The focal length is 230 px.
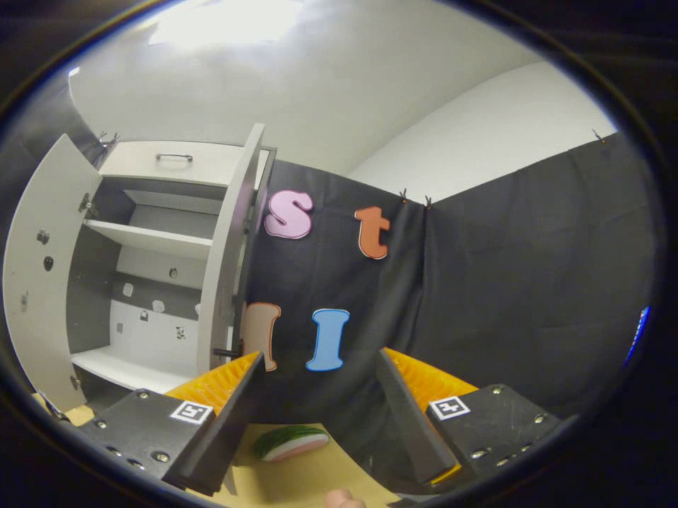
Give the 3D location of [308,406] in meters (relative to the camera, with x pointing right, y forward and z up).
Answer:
(-0.115, 0.769, -0.746)

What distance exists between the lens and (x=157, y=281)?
0.604m

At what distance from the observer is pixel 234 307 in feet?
1.423

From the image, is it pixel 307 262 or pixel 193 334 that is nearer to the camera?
pixel 193 334

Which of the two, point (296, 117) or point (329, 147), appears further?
point (329, 147)

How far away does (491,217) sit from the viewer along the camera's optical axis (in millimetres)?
721

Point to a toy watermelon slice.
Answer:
[291, 442]

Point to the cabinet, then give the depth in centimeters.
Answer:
(147, 268), 58.9 centimeters

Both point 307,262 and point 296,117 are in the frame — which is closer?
point 307,262

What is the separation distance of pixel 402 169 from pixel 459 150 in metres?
0.495

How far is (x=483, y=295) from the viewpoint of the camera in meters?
0.691

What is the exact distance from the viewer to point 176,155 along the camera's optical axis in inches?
16.28

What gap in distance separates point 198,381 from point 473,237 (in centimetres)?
94.2

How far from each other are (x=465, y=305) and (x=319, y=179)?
2.792 ft

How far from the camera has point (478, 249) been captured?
0.756m

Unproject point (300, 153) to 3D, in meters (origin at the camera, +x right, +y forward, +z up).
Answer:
(-0.348, 1.955, 1.097)

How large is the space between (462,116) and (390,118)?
0.597 metres

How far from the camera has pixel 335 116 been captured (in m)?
1.456

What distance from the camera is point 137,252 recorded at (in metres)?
0.568
